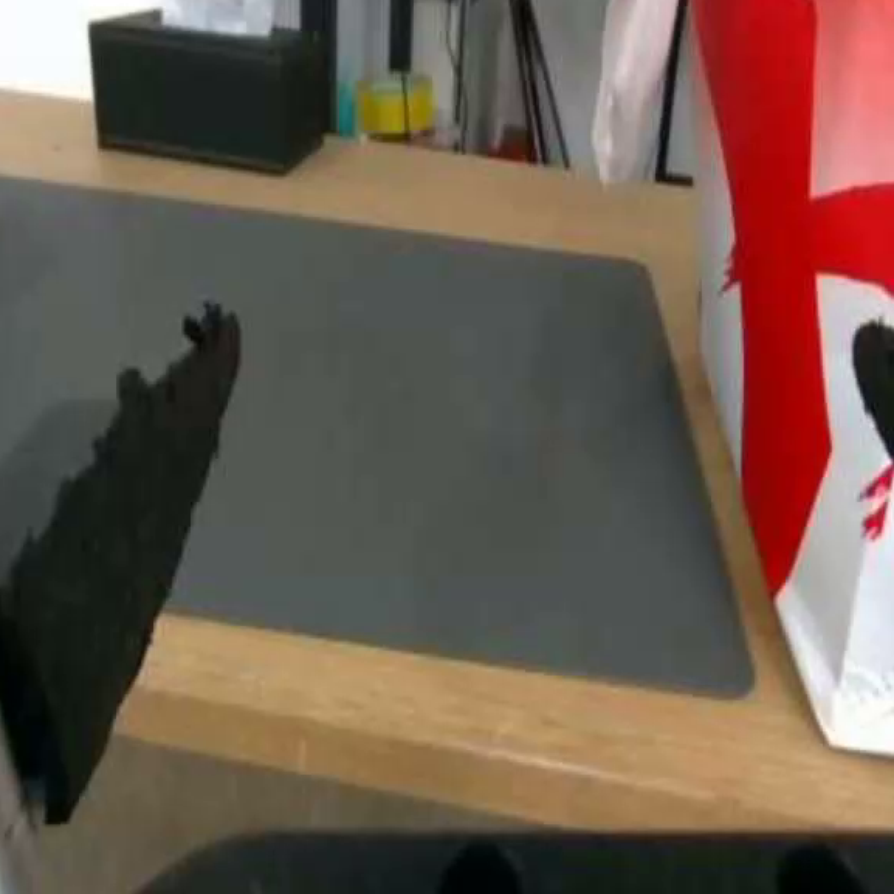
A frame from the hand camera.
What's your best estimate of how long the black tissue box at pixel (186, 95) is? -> 0.234 m
